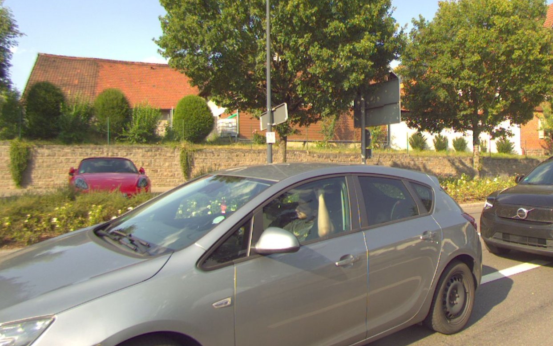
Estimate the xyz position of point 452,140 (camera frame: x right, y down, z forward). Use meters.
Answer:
(12.82, -2.25, 30.83)

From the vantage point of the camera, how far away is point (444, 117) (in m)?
19.2

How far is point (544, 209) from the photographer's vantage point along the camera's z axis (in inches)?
221

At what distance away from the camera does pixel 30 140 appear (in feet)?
70.8

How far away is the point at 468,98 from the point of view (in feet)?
56.4

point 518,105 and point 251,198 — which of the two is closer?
point 251,198

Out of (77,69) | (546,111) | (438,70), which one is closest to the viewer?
(438,70)

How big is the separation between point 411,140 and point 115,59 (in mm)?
29619

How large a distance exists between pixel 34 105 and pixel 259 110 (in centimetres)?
1289

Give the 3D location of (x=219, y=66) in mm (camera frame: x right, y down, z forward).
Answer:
(-1582, -2909, 12688)

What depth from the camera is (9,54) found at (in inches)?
855

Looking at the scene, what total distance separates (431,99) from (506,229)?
481 inches

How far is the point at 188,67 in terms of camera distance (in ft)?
43.6

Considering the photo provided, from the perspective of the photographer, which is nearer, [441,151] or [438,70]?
[438,70]

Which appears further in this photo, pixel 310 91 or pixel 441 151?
pixel 441 151

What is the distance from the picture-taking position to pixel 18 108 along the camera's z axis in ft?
69.5

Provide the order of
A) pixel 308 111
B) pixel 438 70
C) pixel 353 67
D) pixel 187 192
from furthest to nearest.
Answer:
pixel 438 70 > pixel 308 111 > pixel 353 67 > pixel 187 192

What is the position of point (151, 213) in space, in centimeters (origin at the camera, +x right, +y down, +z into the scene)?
(-94, 29, 352)

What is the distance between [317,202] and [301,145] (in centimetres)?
2423

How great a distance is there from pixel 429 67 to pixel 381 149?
395 inches

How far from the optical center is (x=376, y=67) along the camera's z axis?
13380 millimetres

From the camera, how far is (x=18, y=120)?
20.9 metres

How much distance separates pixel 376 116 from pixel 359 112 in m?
0.89
